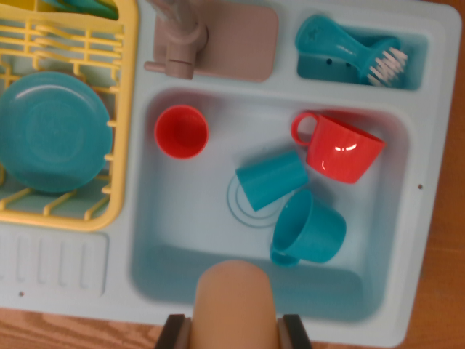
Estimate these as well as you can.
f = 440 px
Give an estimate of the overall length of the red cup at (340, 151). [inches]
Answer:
2.9 in
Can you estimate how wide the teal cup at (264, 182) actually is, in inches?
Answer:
1.3 in
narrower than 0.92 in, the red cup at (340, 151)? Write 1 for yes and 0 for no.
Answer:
0
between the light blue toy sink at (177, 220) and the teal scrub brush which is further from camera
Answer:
the light blue toy sink
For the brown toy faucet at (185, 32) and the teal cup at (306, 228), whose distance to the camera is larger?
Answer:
the teal cup
